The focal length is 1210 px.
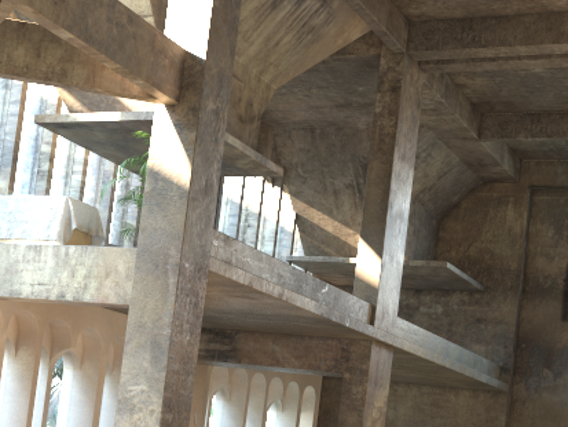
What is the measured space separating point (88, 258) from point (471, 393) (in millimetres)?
16076

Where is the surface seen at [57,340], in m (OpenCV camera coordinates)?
(-3.73, 2.08, 19.63)

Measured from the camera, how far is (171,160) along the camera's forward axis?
47.1 ft

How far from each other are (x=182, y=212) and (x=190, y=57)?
1874 millimetres

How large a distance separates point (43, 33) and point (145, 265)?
293 cm

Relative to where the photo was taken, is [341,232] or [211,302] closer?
[211,302]

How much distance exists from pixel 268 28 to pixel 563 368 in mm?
13067

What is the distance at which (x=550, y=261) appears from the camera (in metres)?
29.4

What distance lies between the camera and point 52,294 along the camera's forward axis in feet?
49.4

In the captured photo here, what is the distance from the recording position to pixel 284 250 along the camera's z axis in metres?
28.2

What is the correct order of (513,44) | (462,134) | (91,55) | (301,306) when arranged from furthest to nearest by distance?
1. (462,134)
2. (513,44)
3. (301,306)
4. (91,55)

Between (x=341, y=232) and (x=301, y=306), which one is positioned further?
(x=341, y=232)

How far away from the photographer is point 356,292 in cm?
2090

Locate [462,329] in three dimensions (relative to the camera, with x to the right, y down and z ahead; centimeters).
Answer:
(423, 280, 2949)

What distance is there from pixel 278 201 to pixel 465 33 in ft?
24.6

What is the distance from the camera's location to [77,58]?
14.2m

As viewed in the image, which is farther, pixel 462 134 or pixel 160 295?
pixel 462 134

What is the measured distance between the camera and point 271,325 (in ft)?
66.2

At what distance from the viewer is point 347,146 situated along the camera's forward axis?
26759 millimetres

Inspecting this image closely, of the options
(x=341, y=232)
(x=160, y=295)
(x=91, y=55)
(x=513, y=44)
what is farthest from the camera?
(x=341, y=232)

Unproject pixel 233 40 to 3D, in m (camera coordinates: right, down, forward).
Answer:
(-0.64, -2.08, 15.10)

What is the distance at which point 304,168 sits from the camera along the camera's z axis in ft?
90.3

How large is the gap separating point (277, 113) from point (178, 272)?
1235 centimetres
